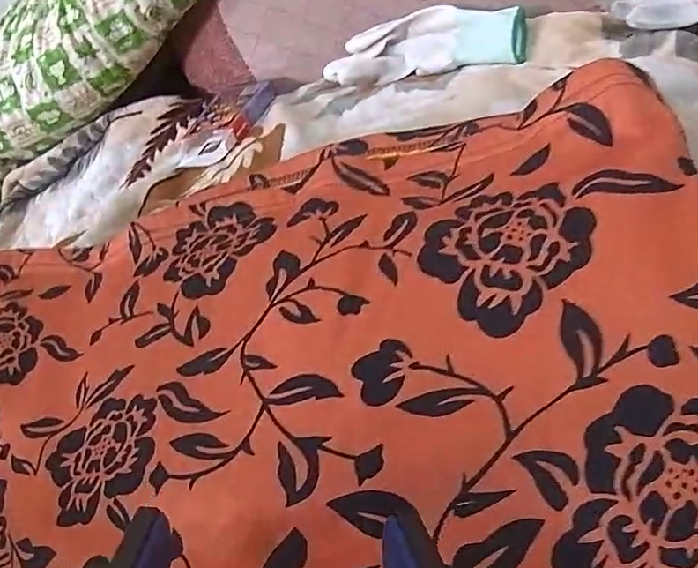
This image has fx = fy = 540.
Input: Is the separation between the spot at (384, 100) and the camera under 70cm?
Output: yes
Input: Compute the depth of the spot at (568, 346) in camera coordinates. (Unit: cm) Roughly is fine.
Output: 18
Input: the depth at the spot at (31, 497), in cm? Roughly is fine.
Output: 23
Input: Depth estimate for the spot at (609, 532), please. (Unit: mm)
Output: 136
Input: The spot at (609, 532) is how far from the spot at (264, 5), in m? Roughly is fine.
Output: 0.49
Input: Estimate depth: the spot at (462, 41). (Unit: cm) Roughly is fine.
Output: 39
